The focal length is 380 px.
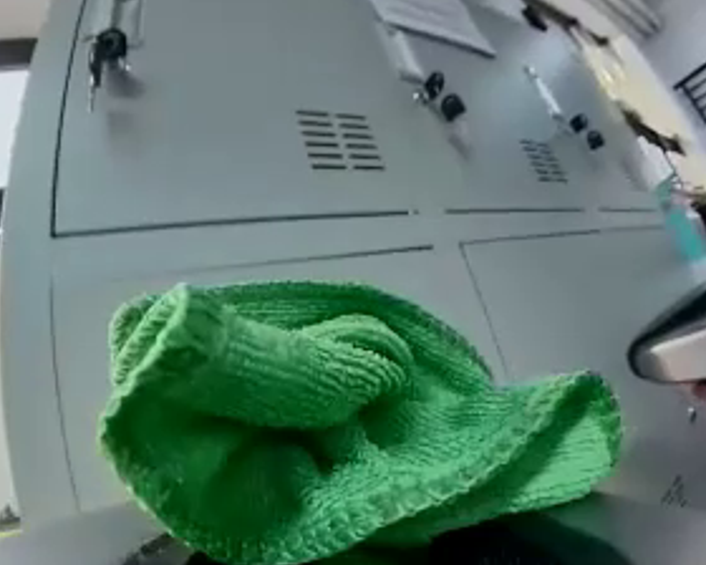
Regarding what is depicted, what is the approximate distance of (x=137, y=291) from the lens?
7.73 inches

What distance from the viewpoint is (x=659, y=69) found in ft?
15.475

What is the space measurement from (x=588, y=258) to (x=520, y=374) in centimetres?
21.0

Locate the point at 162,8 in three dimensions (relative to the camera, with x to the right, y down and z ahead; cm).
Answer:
(-17.3, -24.8, 27.9)

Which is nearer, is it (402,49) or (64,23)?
(64,23)

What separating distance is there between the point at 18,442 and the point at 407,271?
0.261m

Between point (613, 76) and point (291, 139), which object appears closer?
point (291, 139)

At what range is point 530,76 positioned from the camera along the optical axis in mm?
548

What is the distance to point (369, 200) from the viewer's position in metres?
0.293

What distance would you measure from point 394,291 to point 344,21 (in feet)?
1.065

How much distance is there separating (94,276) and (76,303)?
0.018 m

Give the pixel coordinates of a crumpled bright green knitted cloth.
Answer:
[326,414]

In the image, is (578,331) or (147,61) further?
(578,331)

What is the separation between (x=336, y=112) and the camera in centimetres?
31.5

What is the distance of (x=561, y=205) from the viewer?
0.425 metres

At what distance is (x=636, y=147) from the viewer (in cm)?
68.9

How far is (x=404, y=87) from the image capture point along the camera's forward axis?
376mm

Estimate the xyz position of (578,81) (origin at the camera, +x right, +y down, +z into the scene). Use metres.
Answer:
(0.470, -0.417, 0.668)
